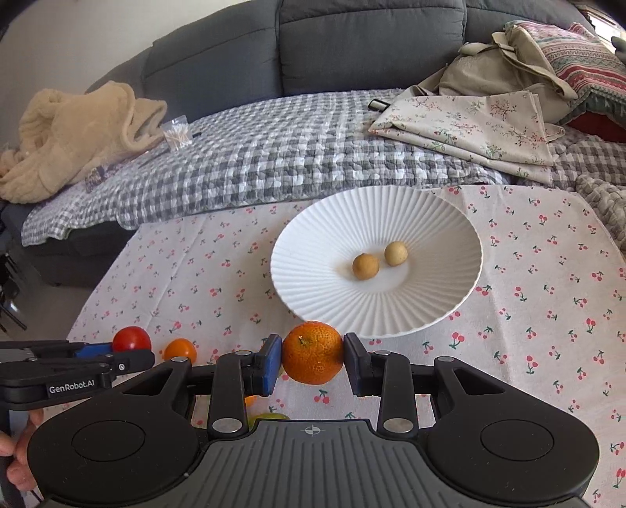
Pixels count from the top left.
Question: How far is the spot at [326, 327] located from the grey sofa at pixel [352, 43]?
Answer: 85.6 cm

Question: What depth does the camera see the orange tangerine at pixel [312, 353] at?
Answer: 12.7 cm

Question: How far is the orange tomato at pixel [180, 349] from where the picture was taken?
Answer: 27.1 cm

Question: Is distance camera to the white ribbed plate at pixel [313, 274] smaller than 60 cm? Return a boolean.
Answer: true

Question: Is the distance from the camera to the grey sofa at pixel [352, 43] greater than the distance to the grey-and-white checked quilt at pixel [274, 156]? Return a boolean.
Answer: true

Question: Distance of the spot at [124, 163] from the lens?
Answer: 79.7 cm

